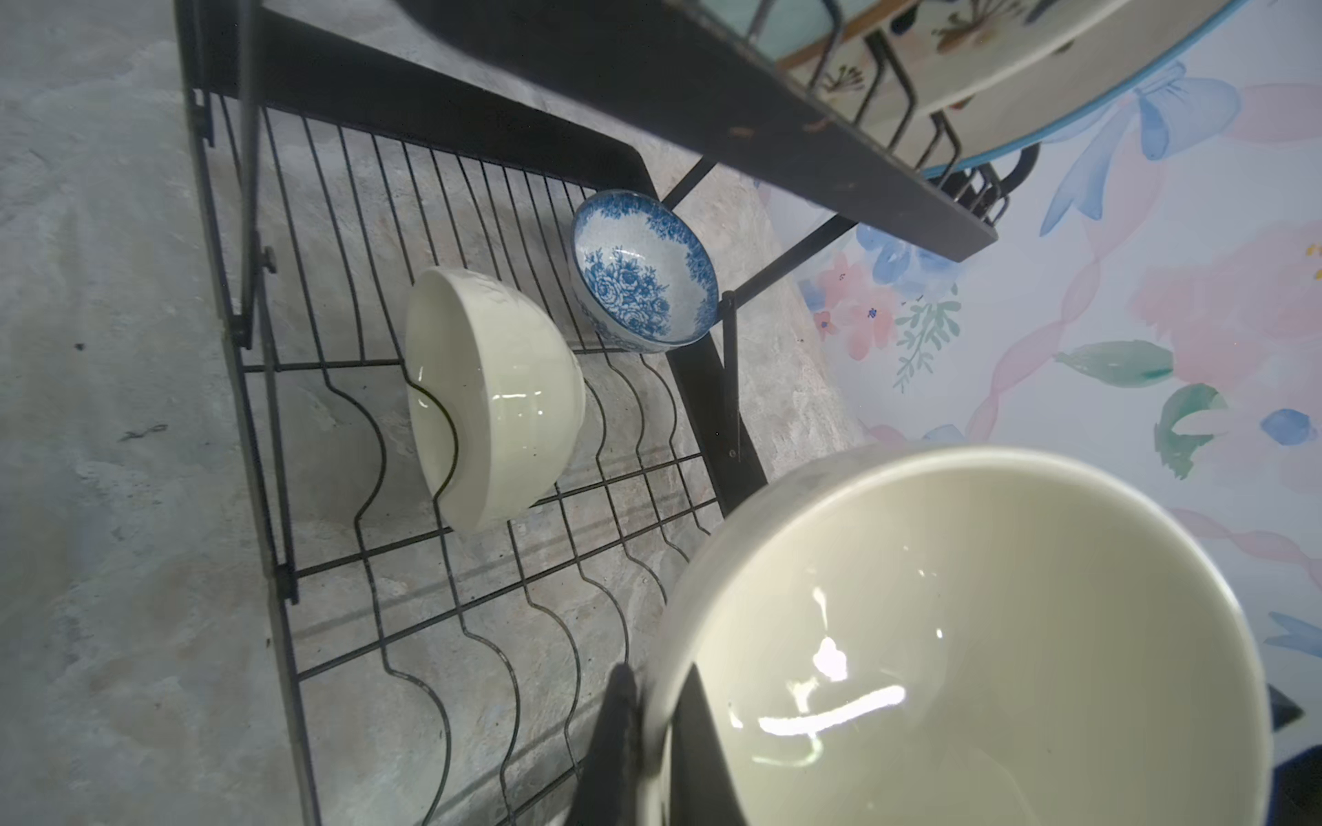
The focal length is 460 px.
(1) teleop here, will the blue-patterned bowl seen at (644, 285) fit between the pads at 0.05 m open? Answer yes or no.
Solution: no
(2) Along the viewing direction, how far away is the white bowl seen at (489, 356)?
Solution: Close to 0.172 m.
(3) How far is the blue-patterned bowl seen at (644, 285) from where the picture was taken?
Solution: About 0.371 m.
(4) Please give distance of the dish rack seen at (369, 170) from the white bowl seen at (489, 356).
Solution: It's about 0.225 m.
